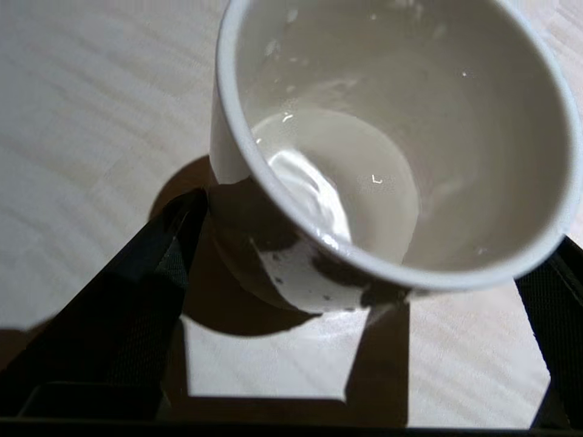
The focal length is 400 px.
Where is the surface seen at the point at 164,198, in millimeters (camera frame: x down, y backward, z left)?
(-8, -168, 53)

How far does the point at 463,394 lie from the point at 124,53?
0.706 feet

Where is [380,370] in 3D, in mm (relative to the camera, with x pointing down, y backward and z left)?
(63, -161, -37)

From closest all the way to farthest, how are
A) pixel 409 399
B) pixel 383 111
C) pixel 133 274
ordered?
pixel 133 274 < pixel 383 111 < pixel 409 399

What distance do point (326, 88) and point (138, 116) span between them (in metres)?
0.097

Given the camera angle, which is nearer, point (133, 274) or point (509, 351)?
point (133, 274)

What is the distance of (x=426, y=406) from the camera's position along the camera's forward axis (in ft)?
0.524

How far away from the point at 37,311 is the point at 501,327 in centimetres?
19.3

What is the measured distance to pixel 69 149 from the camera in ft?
0.552

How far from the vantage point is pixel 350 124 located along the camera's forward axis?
0.441 feet

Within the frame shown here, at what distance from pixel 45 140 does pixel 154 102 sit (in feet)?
0.152

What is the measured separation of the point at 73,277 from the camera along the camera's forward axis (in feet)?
0.498

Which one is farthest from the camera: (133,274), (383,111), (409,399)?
(409,399)

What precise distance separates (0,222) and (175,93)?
87mm

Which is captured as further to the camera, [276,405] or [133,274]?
[276,405]

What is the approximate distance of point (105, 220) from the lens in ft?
0.531

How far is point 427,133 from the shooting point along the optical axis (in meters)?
0.118

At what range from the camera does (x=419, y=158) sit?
0.414ft

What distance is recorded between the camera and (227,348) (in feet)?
0.498

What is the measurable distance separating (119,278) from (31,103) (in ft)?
0.416

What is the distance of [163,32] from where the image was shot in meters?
0.194

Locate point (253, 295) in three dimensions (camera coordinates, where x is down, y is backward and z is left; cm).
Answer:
(3.0, -15.4, 1.5)

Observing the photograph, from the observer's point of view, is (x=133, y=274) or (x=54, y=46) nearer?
(x=133, y=274)
